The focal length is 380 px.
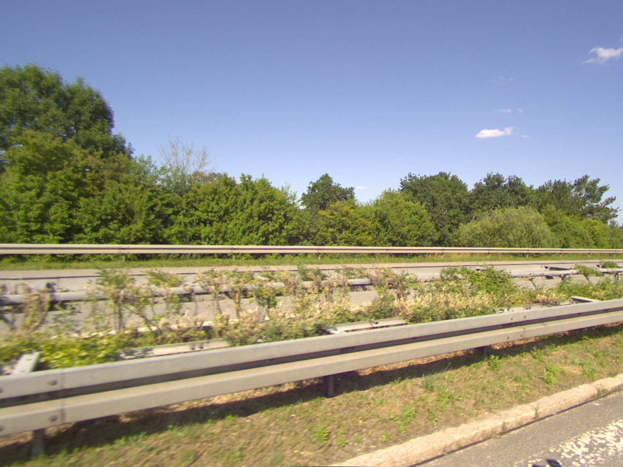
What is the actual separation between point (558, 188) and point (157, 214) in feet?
201

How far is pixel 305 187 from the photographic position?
5747 centimetres

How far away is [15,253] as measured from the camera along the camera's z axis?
1489 cm

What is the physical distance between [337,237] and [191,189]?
27.0ft

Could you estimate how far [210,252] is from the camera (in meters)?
18.7

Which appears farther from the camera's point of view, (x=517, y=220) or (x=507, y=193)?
(x=507, y=193)

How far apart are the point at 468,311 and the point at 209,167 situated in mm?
27543

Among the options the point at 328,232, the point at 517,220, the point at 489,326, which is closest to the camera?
the point at 489,326

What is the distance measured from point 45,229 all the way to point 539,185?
66.4 meters

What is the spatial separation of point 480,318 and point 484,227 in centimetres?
3013

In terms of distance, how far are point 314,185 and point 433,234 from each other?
33.8m

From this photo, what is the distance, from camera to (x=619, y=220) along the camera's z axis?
50.8 m

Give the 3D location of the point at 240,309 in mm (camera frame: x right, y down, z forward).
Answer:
(-699, 725, 3851)

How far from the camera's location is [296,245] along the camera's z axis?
1721 cm

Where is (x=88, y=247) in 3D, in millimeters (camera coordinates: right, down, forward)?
(-7627, 469, 13613)

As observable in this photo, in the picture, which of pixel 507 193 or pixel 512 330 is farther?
pixel 507 193

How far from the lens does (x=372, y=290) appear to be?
15.4ft

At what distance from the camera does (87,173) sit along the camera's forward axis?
53.5 ft

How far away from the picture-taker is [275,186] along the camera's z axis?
71.6ft

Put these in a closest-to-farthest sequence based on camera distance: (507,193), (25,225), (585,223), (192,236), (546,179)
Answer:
1. (25,225)
2. (192,236)
3. (585,223)
4. (507,193)
5. (546,179)

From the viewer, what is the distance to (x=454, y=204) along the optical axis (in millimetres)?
57276

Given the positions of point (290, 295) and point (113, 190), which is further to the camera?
point (113, 190)

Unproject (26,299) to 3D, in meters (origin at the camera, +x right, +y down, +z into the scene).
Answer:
(-2.13, 0.48, 2.99)
